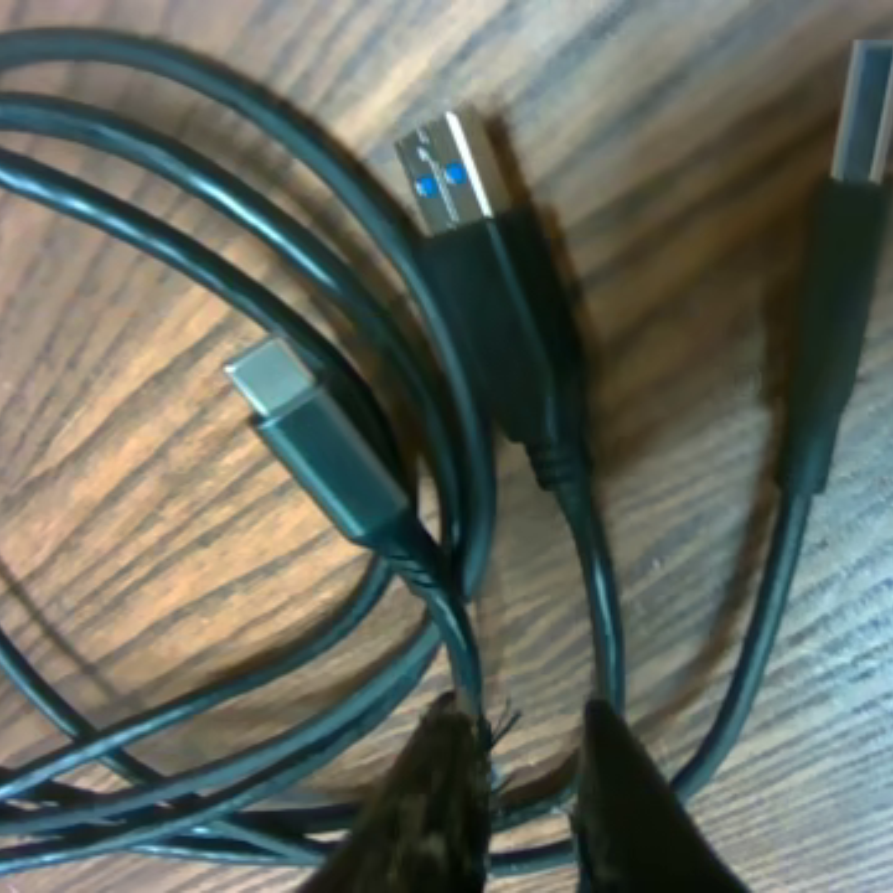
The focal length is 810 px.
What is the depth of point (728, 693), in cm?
12.2
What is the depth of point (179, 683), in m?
0.16
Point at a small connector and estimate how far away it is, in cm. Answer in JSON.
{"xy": [447, 157], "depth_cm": 9.7}
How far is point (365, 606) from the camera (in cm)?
13.6
